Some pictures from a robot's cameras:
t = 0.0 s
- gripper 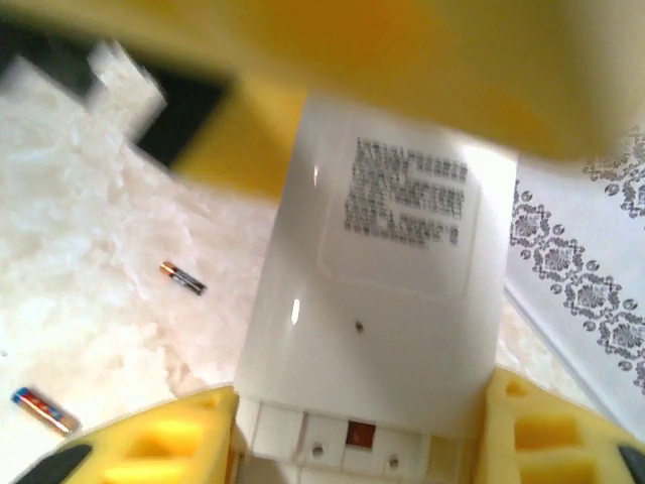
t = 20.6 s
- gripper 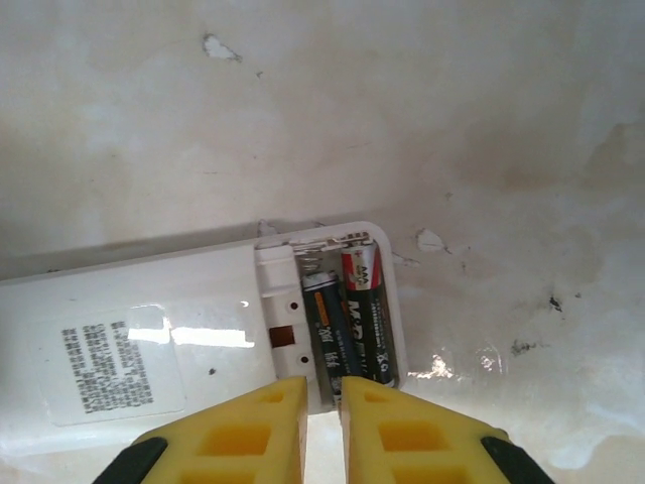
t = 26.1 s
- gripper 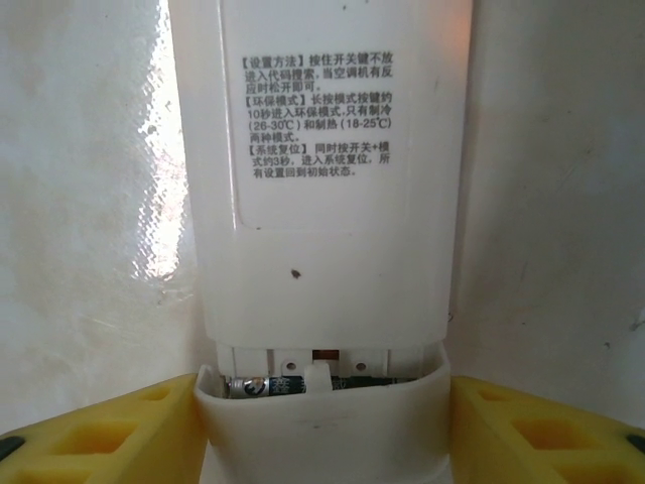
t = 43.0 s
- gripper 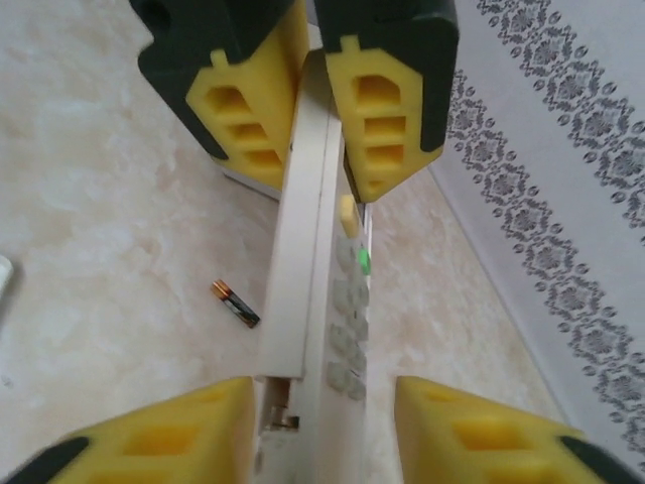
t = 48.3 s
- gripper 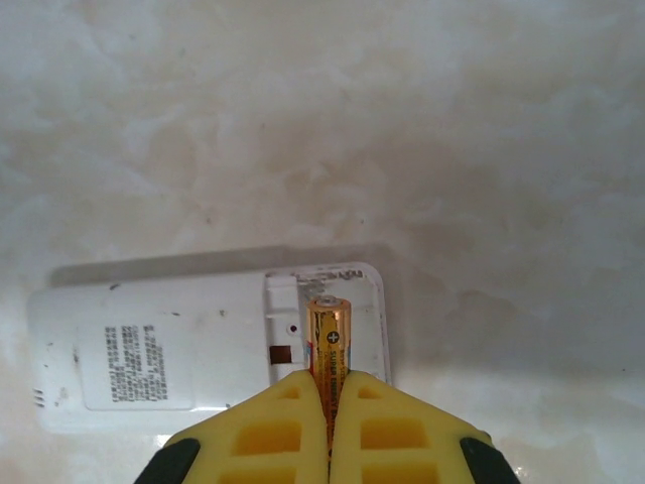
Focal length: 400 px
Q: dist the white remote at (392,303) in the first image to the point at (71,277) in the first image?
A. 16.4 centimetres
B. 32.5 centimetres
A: B.
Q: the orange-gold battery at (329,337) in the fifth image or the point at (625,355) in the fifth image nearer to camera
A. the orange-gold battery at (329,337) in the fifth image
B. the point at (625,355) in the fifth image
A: A.
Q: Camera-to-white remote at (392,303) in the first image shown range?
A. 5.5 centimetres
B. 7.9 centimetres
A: B.
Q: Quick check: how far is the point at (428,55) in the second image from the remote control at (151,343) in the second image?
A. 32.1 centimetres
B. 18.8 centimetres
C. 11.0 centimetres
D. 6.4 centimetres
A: C.
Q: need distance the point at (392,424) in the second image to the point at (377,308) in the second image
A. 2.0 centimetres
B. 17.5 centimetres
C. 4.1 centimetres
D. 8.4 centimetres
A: C.
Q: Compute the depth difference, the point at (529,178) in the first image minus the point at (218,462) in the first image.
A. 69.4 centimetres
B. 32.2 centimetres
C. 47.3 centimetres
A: C.
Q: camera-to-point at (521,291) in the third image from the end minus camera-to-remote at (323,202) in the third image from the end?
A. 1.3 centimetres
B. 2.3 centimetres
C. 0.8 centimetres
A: B.
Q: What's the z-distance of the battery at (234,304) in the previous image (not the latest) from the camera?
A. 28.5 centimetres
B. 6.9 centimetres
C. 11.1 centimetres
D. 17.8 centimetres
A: A.
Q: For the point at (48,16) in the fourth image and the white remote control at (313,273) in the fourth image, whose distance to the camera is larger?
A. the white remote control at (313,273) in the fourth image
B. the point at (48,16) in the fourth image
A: B.
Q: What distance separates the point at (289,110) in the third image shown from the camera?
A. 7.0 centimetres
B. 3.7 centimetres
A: A.
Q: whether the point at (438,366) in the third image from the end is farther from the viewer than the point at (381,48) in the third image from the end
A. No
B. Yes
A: B.
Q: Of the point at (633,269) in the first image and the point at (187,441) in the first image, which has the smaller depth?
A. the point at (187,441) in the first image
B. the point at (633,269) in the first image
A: A.
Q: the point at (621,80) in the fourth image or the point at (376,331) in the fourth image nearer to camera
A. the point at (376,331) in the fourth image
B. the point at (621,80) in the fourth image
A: A.
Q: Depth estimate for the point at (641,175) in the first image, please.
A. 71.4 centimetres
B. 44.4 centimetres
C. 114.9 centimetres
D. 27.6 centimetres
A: B.
